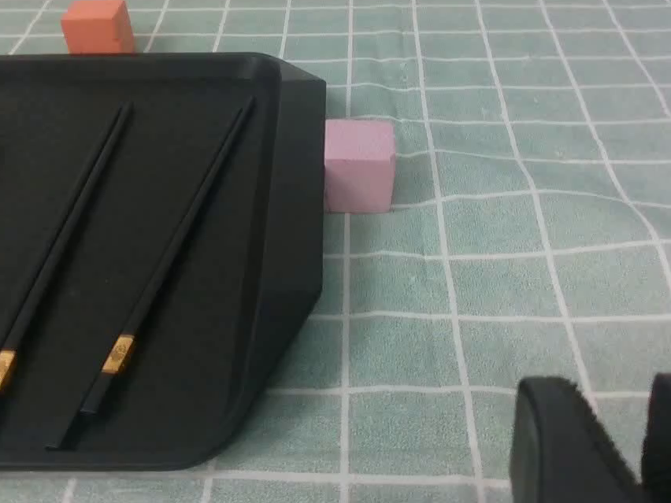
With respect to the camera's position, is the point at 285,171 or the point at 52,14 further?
the point at 52,14

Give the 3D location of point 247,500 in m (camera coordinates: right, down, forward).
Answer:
(-0.031, 0.087, 0.250)

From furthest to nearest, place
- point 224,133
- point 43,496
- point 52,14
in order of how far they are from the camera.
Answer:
point 52,14 → point 224,133 → point 43,496

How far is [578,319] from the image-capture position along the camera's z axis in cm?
31.3

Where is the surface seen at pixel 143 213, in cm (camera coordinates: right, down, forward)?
(-9.9, -2.0, 36.4)

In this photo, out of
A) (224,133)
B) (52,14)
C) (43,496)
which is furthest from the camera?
(52,14)

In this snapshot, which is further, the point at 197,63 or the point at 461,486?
the point at 197,63

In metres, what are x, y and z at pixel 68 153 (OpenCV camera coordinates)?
(-0.153, -0.057, 0.405)

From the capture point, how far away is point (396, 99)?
465 millimetres

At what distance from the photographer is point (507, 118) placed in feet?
1.462

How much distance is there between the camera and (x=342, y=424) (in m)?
0.273

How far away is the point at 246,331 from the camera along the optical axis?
30.4 cm

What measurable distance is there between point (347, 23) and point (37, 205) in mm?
293

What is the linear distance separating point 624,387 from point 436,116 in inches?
8.63

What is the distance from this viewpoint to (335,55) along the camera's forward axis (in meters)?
0.516

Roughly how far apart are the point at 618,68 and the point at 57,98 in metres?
0.372

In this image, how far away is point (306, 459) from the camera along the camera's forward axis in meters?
0.262

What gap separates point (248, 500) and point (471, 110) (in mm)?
292

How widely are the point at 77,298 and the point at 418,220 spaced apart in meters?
0.170

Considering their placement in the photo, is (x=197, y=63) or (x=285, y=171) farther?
(x=197, y=63)

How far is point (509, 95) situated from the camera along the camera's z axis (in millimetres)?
466

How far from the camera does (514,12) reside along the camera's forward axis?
564 millimetres

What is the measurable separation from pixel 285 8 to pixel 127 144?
22.9cm
